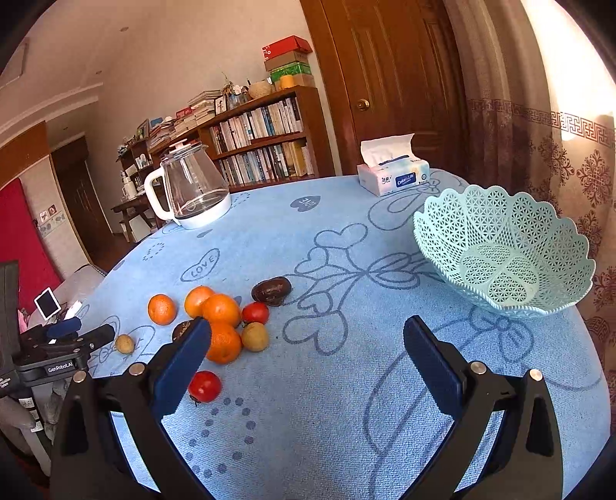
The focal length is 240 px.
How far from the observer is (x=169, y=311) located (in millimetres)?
249

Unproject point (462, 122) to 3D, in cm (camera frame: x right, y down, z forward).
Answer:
(84.3, -69.9, 92.0)

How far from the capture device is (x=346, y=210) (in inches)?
15.51

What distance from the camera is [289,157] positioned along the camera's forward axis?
1.32 meters

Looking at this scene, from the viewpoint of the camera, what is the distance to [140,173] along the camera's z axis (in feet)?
6.86

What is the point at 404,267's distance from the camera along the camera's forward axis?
0.25 meters

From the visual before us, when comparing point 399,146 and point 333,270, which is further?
point 399,146

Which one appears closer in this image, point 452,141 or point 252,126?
point 452,141

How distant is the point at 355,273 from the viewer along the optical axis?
0.854 feet

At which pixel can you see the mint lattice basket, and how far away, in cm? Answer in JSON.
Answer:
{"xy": [504, 250], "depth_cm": 21.3}

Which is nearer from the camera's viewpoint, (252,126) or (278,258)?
(278,258)

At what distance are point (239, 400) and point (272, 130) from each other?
1.40 m

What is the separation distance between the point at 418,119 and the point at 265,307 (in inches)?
51.35

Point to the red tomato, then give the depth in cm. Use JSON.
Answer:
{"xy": [205, 385], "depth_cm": 15.6}

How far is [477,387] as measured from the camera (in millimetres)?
51

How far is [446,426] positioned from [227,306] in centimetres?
21.0

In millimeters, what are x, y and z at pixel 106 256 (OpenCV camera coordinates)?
(-3202, 69, 2818)

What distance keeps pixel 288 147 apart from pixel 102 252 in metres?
4.00

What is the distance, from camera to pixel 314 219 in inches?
15.54
